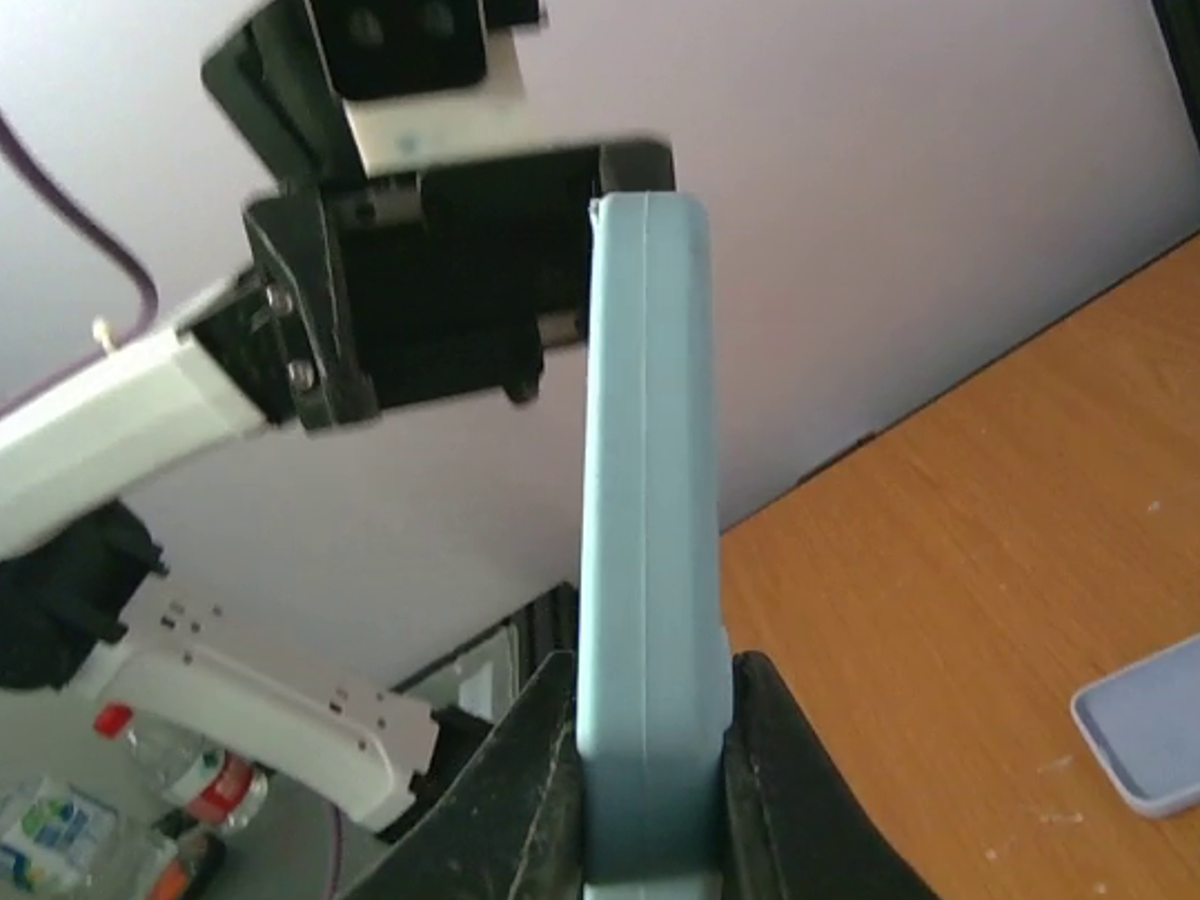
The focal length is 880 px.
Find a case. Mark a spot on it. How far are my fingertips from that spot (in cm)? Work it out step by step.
Where the fingertips would meet: at (665, 687), depth ≈ 9.6 cm
Case: at (651, 529), depth ≈ 8.0 cm
Forward = object depth - fingertip depth = 8.0 - 9.6 = -1.6 cm
Right of the fingertips ≈ -0.2 cm
Down from the fingertips ≈ -2.0 cm
Straight-line distance = √(forward² + right² + down²) = √((-1.6)² + (-0.2)² + (-2.0)²) = 2.6 cm
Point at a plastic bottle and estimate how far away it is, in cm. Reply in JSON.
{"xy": [41, 840], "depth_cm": 77.6}
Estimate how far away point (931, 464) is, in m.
0.709
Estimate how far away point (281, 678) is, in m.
0.493
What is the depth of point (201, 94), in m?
0.630
